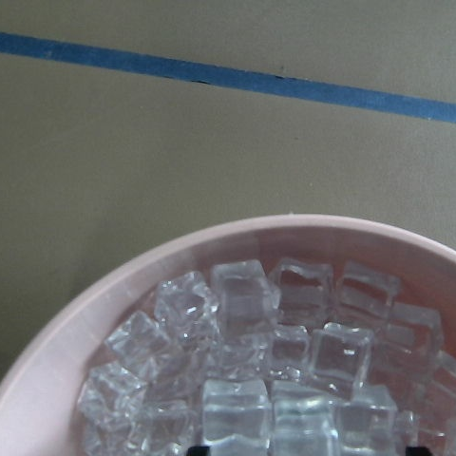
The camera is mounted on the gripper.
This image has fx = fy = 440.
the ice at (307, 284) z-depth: 18.0 cm
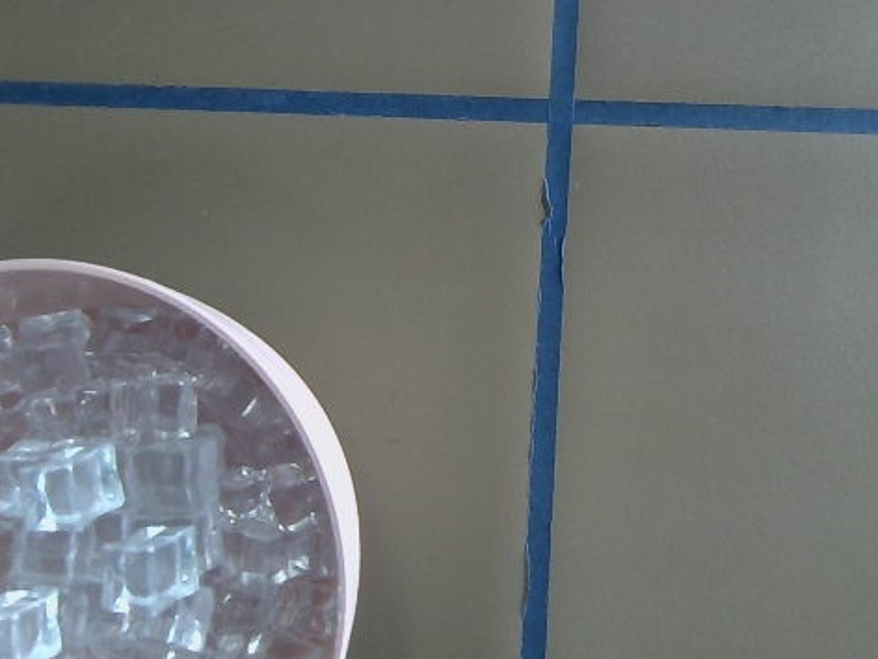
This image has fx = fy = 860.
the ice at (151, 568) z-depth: 30.0 cm
